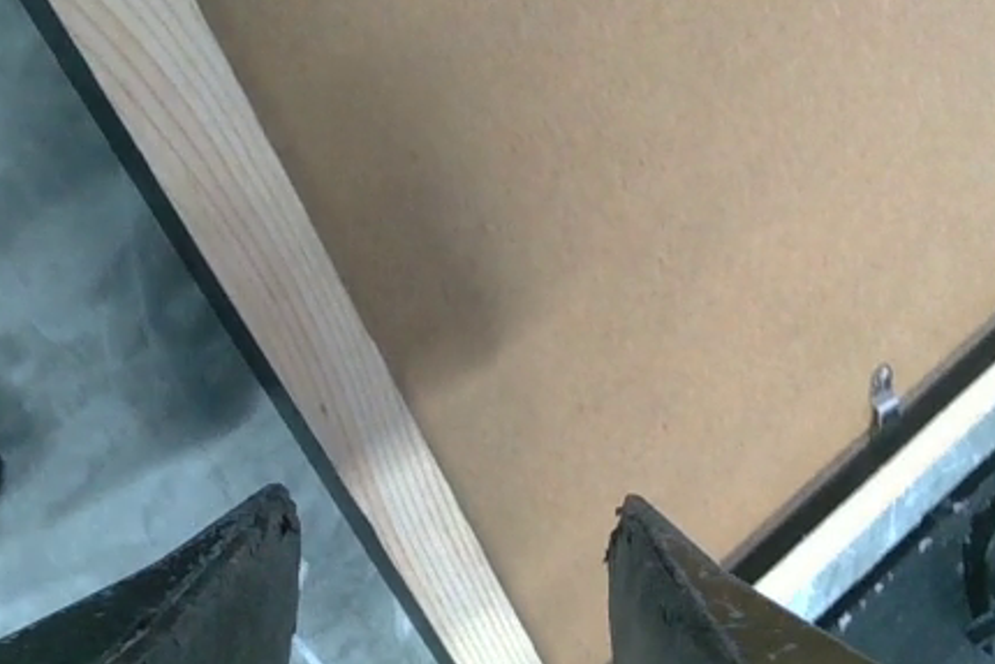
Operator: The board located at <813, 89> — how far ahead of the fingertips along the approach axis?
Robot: 91 mm
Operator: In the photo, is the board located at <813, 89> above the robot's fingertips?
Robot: yes
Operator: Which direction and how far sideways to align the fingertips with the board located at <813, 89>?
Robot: right by 68 mm
